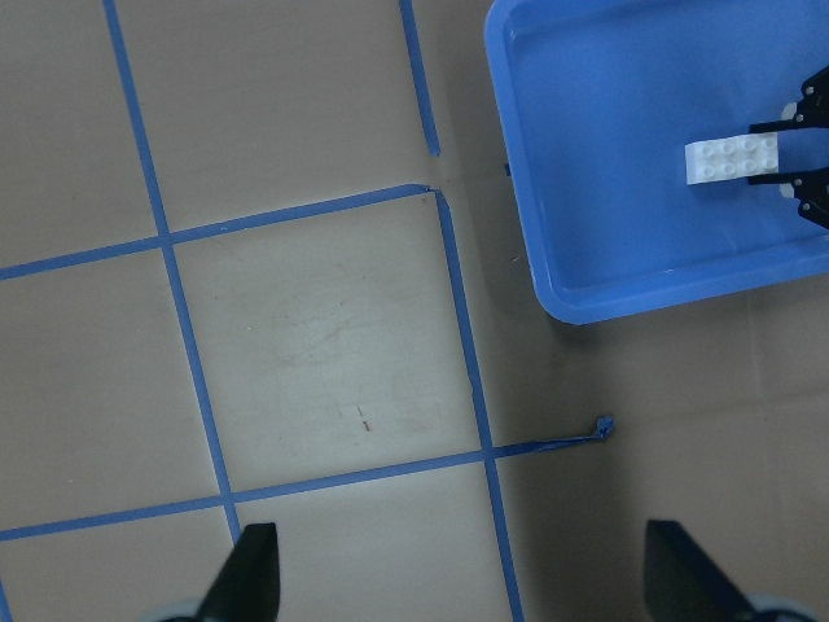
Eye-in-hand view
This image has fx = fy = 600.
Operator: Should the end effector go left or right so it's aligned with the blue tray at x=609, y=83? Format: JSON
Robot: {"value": "right"}
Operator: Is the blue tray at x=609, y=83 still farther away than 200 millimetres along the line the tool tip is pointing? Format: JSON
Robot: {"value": true}
